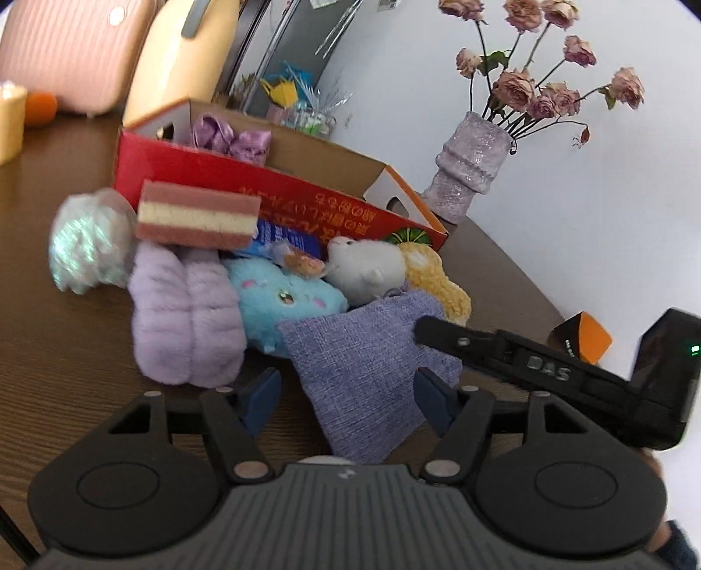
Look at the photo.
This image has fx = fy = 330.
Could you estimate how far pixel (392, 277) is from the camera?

0.261 meters

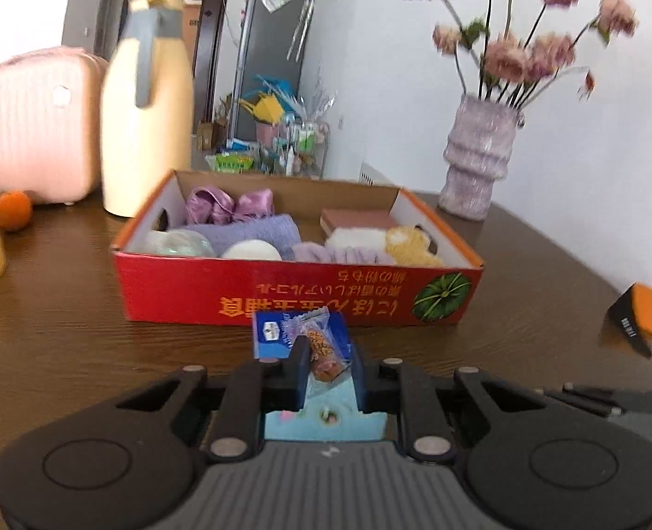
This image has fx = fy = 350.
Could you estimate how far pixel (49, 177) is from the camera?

0.382 meters

